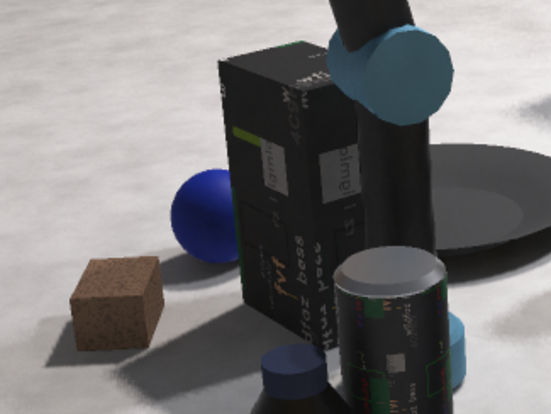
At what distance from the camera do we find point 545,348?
2.910 feet

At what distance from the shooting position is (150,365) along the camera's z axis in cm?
91.7

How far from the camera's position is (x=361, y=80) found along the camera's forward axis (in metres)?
0.771

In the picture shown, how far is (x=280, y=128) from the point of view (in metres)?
0.884

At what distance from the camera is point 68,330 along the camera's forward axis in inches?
38.49

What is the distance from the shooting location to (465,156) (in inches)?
46.10

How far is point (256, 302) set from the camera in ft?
3.193
